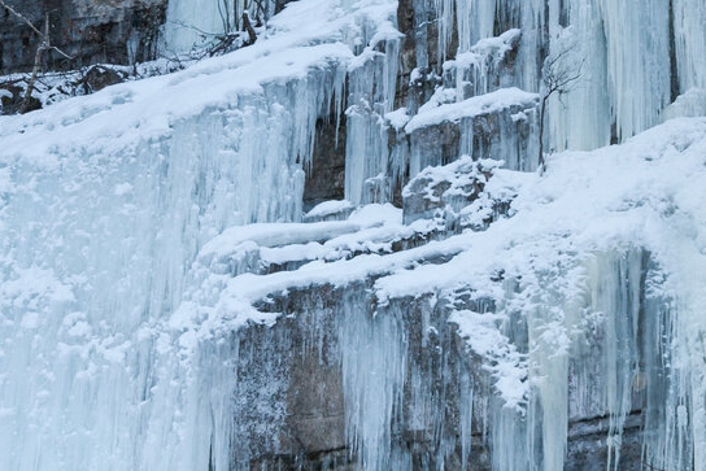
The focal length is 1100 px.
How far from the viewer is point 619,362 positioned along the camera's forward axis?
6.48 m

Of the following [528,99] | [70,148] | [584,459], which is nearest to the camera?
[584,459]

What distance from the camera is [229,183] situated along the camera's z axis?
8.55 metres

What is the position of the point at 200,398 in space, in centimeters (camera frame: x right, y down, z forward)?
(-108, 117, 780)

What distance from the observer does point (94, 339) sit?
8375 mm

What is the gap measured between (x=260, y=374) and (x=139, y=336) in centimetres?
111

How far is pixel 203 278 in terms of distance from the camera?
26.8ft

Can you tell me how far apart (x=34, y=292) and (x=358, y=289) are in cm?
287

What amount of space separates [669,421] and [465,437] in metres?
1.29

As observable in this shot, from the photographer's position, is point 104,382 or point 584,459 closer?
point 584,459

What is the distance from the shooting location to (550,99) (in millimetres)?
7589

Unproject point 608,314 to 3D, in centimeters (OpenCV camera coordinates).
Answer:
(154, 48, 657)

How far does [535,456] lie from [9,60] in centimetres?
1106

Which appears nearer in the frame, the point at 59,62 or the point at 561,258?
the point at 561,258

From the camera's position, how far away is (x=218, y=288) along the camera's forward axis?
26.5 feet

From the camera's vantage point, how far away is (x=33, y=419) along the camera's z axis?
826 centimetres

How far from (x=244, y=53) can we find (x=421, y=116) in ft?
6.93

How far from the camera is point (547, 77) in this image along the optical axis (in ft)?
25.1

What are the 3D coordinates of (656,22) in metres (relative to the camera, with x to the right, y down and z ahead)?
(2.03, -1.42, 7.37)

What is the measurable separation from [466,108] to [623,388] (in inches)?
97.1

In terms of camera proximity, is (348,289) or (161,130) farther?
(161,130)

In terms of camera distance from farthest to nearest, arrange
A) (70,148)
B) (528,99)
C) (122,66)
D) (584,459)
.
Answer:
1. (122,66)
2. (70,148)
3. (528,99)
4. (584,459)

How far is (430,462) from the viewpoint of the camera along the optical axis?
23.1 ft
